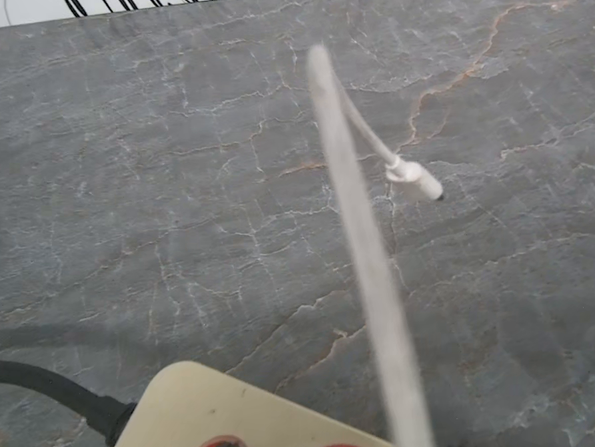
Measured from the camera, the spot at (434, 217) is 21.9 cm away.
Of the spot at (103, 350) and the spot at (212, 153), the one farther from the camera is the spot at (212, 153).
Depth-wise, of the spot at (195, 234) and the spot at (266, 371), the nearer is the spot at (266, 371).
In this image, the depth of the spot at (550, 190) is roughly 21.7 cm.
The Euclidean distance from the spot at (103, 350) to the spot at (266, 371) measures 7.4 cm.
